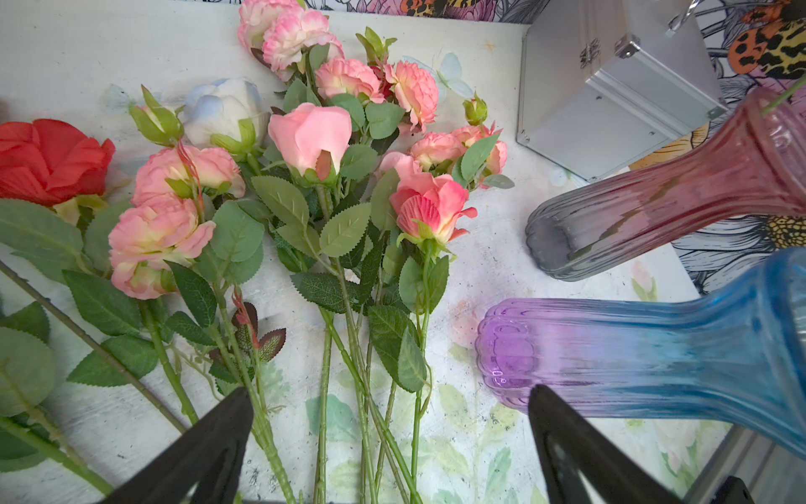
If a bug swapped left and right in a detector, which object would it wrongly call the left one, the red rose near (74,165) or the rose-tinted vase near (622,216)?
=> the rose-tinted vase
Should someone behind the camera, looking the same way, grab the silver case near (608,109) with their left or right hand if they want to reach across their body?
=> left
From the camera's view, if a tape measure were pulled out from the red rose near (74,165) to reach the gripper, which way would it extend, left or right?
=> right
